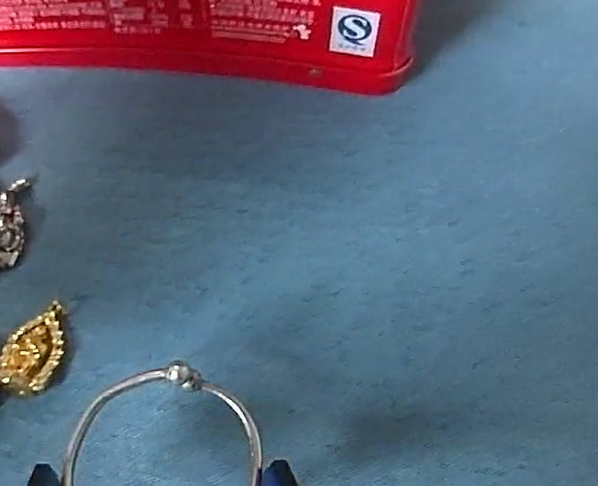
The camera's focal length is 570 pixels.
Hey, which is nearer the camera, the red tin near (124, 20) or the gold pendant near (32, 355)? gold pendant
If I'm looking through this camera, how far away is the surface at (22, 458) (inches)? Leave out the unit. 5.2
camera to the surface at (446, 182) distance pls
Use inches. Leave out the unit. 7.4
The gold pendant near (32, 355) from the surface at (215, 400), distance (inches)? Leave out the unit. 2.1
Let me know the depth of the surface at (215, 400). Use inches. Leave out the unit. 5.8
Please tell me the depth of the surface at (153, 0) as seen from the camera. Use inches. Leave out the unit. 6.8
Depth to the surface at (450, 439), please. Use inches. Leave out the unit. 5.8
Looking at this photo, what's the depth of the surface at (541, 372) (inches)? Leave out the unit. 6.3
